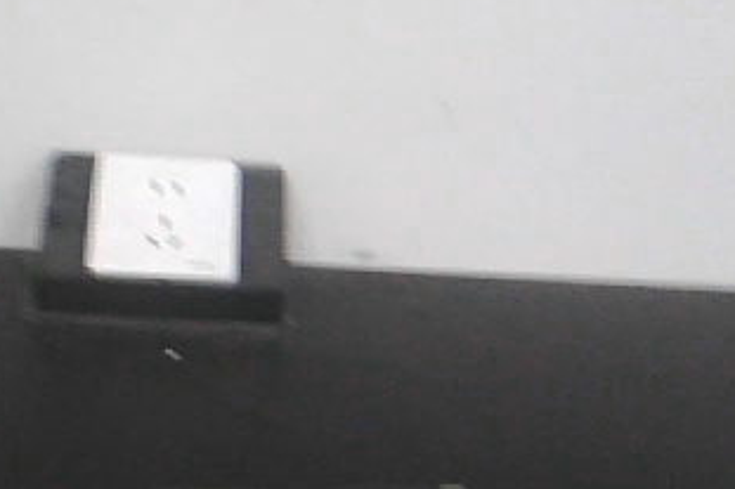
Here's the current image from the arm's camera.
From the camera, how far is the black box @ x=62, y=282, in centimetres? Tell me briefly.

Maybe 67.5cm.

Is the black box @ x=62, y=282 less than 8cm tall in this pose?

Yes.

